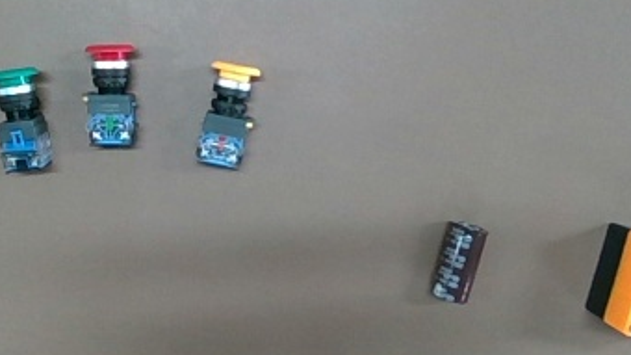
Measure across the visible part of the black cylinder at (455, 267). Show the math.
Actual size ~ 6.3 cm
Endpoints: (446, 302), (467, 225)
Apparent size = sqrt((467 - 446)**2 + (302 - 225)**2) = 80 px
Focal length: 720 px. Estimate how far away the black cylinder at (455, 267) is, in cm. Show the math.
Distance from the camera = focal length * actual size / apparent size = 720 * 6.3 / 80 = 56.7 cm
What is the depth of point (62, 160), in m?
0.583
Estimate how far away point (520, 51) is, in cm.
57.0
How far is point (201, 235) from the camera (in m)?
0.589
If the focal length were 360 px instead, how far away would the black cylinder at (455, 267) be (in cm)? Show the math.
Distance from the camera = focal length * actual size / apparent size = 360 * 6.3 / 80 = 28.4 cm
